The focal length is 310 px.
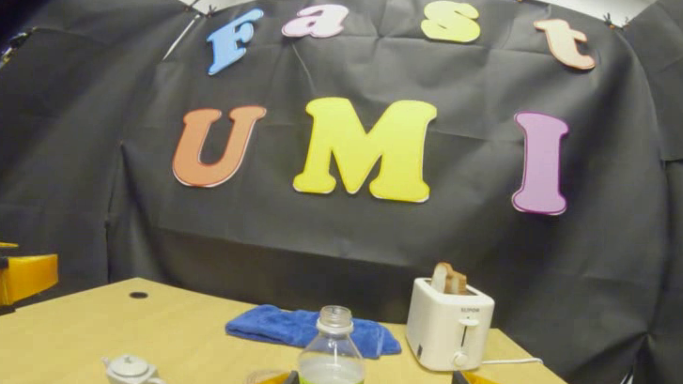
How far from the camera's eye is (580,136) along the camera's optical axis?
615 millimetres

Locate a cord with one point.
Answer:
[516,360]

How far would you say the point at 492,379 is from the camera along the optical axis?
15.26 inches

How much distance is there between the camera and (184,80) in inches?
42.45

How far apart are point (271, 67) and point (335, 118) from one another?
38.4 centimetres

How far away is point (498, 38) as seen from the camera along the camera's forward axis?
77.8 cm

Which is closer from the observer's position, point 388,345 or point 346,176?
point 388,345

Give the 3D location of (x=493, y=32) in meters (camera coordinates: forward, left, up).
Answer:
(0.788, -0.468, 0.646)

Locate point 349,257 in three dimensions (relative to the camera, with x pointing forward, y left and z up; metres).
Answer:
(0.748, -0.020, -0.188)

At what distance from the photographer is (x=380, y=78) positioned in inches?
33.19

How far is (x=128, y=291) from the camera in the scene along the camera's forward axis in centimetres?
69.9

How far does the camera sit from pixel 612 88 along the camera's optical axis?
1.946 feet

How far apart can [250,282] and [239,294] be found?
0.211ft

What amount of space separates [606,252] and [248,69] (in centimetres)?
130.9

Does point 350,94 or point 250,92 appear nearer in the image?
point 350,94

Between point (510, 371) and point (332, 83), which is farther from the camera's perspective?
point (332, 83)

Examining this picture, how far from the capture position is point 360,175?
2.588 feet

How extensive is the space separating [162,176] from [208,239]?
1.167 feet
